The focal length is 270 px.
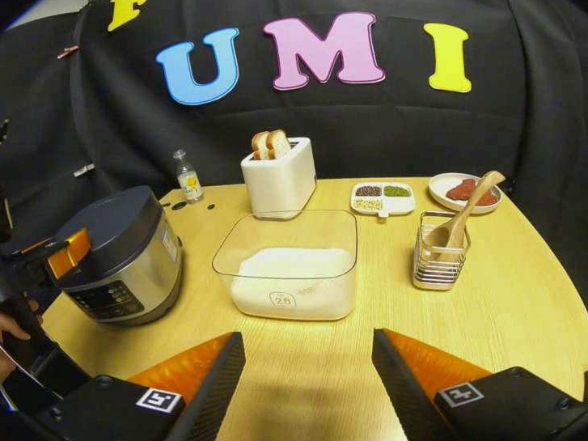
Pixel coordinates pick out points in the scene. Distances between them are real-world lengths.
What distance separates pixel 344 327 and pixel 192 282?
308 mm

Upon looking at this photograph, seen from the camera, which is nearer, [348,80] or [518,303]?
[518,303]

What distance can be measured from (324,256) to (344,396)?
11.13 inches

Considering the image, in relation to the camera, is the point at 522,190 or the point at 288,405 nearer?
the point at 288,405

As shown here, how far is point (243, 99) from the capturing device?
75.9 cm

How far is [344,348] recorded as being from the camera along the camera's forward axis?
306 mm

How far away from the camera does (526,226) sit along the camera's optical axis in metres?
0.424

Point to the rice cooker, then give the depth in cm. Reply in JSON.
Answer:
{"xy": [121, 256], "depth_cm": 30.3}

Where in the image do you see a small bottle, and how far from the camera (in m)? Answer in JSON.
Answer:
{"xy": [187, 179], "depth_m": 0.755}

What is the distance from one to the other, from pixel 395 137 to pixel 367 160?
13.4cm

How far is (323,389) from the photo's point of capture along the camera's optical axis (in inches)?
10.05

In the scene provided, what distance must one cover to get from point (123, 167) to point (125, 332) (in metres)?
0.787

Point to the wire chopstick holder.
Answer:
(439, 260)

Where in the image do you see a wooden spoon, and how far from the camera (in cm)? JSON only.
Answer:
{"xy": [463, 214], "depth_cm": 32.5}

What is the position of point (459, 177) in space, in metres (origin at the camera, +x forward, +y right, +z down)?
(0.639, 0.484, -0.144)

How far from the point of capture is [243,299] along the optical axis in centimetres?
34.1

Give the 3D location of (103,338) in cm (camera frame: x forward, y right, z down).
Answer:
(35.1, -37.9, 26.0)

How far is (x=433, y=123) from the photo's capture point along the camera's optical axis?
728 millimetres

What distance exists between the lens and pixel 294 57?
653 mm

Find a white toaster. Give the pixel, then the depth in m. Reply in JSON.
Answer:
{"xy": [279, 175], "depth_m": 0.557}

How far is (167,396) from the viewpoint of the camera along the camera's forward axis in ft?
0.213

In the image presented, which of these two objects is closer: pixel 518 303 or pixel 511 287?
pixel 518 303

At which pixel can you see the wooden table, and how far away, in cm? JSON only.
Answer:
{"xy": [513, 305], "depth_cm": 28.0}
